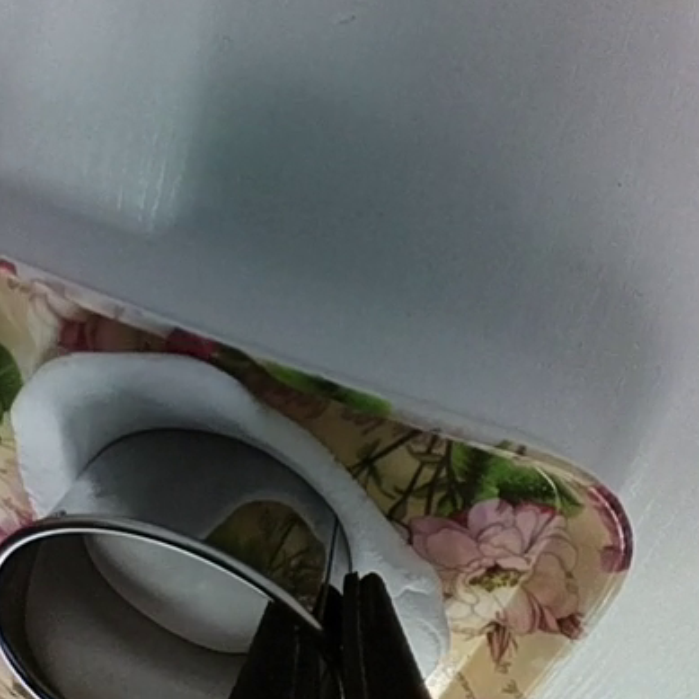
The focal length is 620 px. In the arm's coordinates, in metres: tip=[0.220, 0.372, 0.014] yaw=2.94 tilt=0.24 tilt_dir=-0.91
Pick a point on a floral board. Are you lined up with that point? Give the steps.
Floral board: at (496, 538)
Where the gripper would land: (362, 558)
Error right in the image ≈ 0.024 m
Error up in the image ≈ 0.002 m
Image right, in the arm's axes = (cos(yaw), sin(yaw)) = (cos(2.94), sin(2.94)) = (-0.980, 0.200)
Image up, in the arm's axes = (-sin(yaw), cos(yaw)) = (-0.200, -0.980)
Move = error right · image right + error up · image up = 0.024 · (-0.980, 0.200) + 0.002 · (-0.200, -0.980) = (-0.024, 0.003) m
Goal = tip + move = (0.220, 0.372) + (-0.024, 0.003) = (0.196, 0.375) m
Length of the move = √((-0.024)² + 0.003²) = 0.024 m
Lined up (within 0.02 m)? 0.024 ≥ 0.02, so no
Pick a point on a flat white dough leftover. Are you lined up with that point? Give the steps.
Flat white dough leftover: at (135, 392)
Where the gripper would land: (362, 558)
Error right in the image ≈ -0.038 m
Error up in the image ≈ 0.031 m
Image right, in the arm's axes = (cos(yaw), sin(yaw)) = (cos(2.94), sin(2.94)) = (-0.980, 0.200)
Image up, in the arm's axes = (-sin(yaw), cos(yaw)) = (-0.200, -0.980)
Move = error right · image right + error up · image up = -0.038 · (-0.980, 0.200) + 0.031 · (-0.200, -0.980) = (0.031, -0.038) m
Goal = tip + move = (0.220, 0.372) + (0.031, -0.038) = (0.251, 0.334) m
Length of the move = √(0.031² + (-0.038)²) = 0.049 m
Lined up (within 0.02 m)? 0.049 ≥ 0.02, so no
